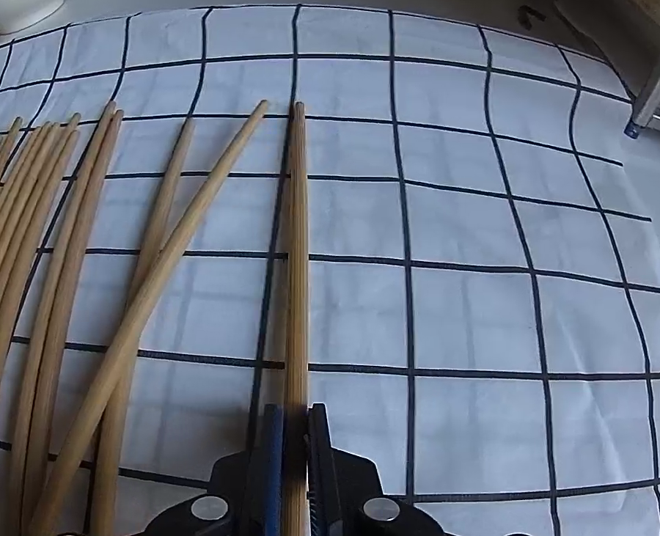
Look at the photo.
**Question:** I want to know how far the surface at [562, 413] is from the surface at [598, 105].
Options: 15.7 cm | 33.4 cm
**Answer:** 15.7 cm

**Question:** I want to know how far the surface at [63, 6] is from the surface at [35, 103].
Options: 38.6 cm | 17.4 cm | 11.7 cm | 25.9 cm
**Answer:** 17.4 cm

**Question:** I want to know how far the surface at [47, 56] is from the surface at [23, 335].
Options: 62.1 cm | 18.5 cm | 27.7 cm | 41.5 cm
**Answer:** 18.5 cm

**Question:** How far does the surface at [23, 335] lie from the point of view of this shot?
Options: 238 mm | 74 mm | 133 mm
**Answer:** 133 mm

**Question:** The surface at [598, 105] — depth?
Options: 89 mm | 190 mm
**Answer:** 190 mm

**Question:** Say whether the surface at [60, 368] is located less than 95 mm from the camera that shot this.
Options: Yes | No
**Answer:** No

